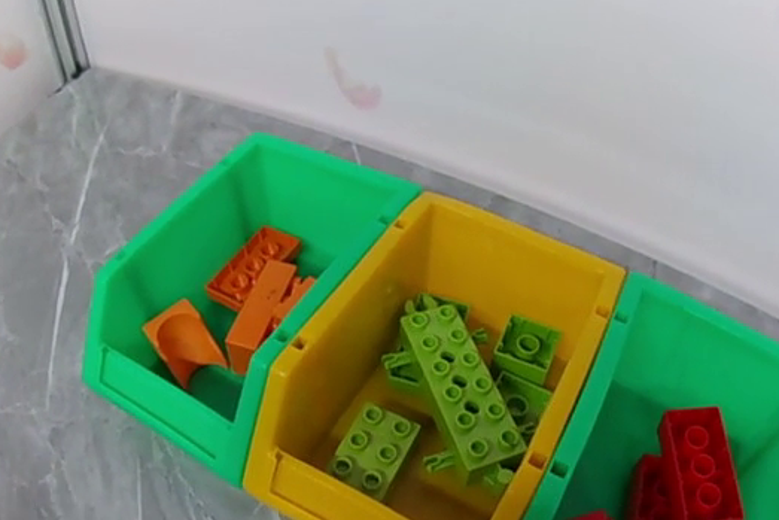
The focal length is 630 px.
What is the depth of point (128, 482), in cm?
31.7
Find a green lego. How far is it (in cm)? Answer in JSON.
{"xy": [379, 440], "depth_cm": 30.9}
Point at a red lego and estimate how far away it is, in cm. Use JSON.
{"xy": [697, 462], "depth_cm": 27.7}
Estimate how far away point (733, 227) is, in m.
0.400
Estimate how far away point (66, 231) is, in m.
0.436
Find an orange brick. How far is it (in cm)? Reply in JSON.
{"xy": [280, 276], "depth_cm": 35.9}
